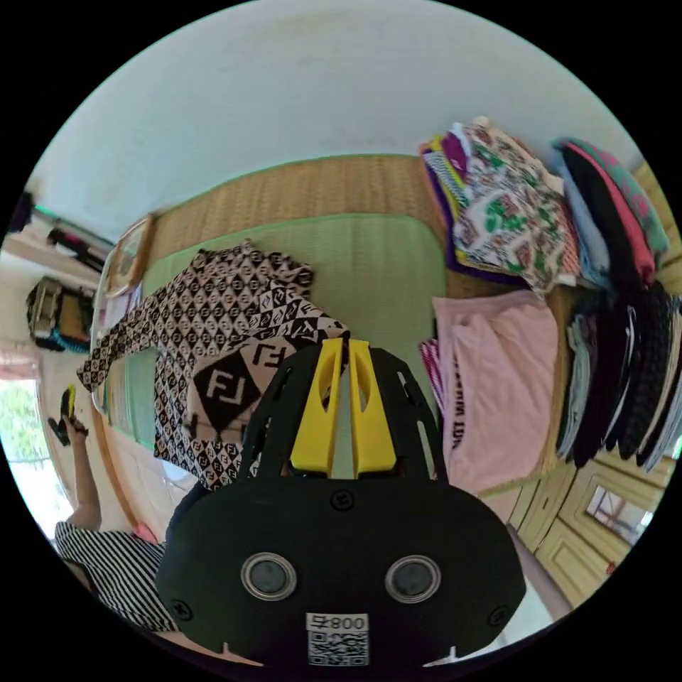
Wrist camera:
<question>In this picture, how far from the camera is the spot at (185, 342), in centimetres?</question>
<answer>37.3 cm</answer>
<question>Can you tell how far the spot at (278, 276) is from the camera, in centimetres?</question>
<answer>34.1 cm</answer>
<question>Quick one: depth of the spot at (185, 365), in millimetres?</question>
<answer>370 mm</answer>
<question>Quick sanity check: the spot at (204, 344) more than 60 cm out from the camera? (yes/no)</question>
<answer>no</answer>
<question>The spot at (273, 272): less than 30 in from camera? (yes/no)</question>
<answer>yes</answer>
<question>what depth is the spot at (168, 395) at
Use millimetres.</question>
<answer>380 mm</answer>
